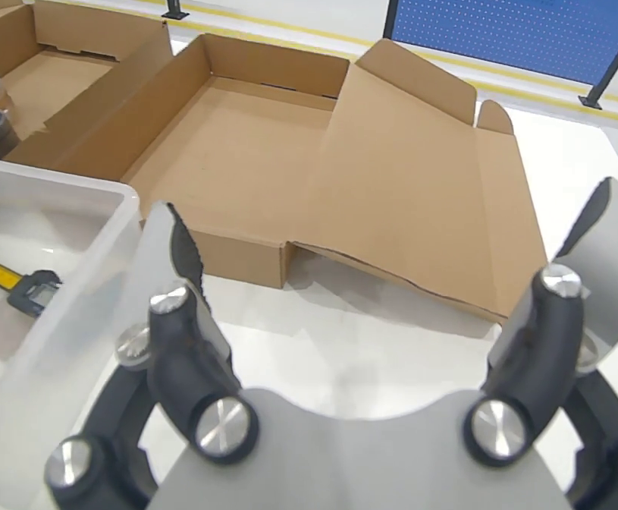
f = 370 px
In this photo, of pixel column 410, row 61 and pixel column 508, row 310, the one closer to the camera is pixel column 508, row 310.
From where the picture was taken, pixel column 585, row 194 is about 42.0 cm away.
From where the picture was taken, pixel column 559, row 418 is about 28.4 cm away.
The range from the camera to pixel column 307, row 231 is 29.7 cm.
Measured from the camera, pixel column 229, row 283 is 34.6 cm away.
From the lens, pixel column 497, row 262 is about 35.5 cm away.
